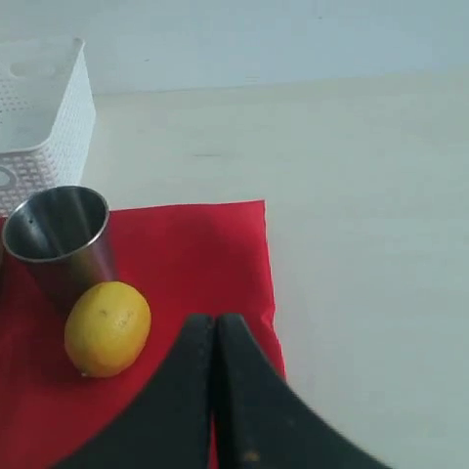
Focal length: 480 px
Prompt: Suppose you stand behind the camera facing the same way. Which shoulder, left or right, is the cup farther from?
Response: Right.

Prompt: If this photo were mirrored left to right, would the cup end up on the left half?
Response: No.

